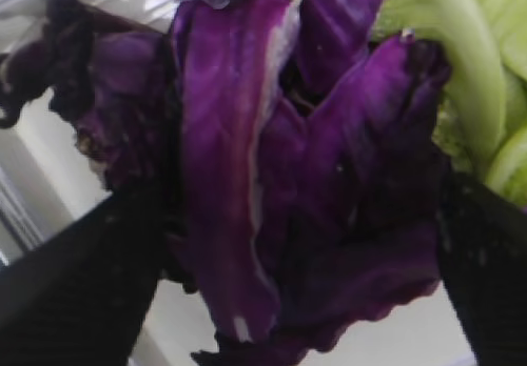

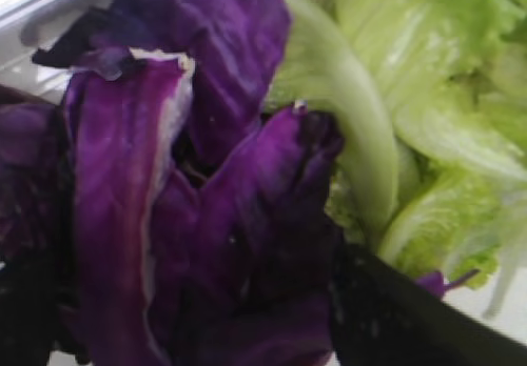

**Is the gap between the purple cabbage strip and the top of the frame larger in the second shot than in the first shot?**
yes

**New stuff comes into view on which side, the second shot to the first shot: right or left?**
left

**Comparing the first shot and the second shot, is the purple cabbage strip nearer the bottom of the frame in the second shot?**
yes

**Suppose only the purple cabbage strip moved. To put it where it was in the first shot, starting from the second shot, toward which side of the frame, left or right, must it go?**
right

